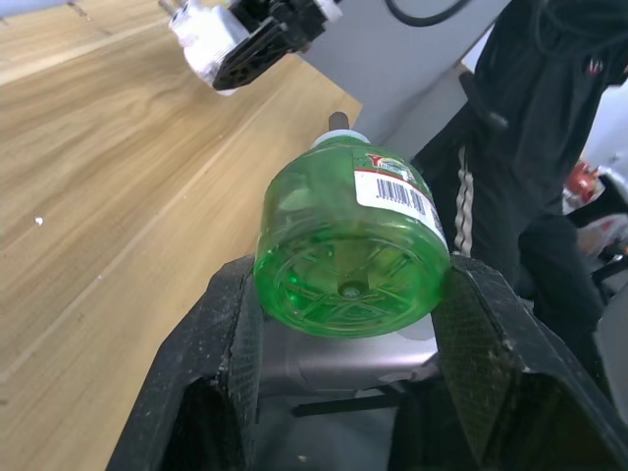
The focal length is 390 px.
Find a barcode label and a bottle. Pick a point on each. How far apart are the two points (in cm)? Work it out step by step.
Barcode label: at (378, 190), depth ≈ 8.0 cm
Bottle: at (351, 257), depth ≈ 8.0 cm
Gap across the image ≈ 1.5 cm
Depth gap = 8.0 - 8.0 = 0.0 cm
Distance = √(gap across the image² + depth gap²) = √(1.5² + 0.0²) = 1.5 cm
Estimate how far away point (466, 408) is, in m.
0.07
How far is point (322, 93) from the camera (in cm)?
52.6
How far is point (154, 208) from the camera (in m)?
0.29
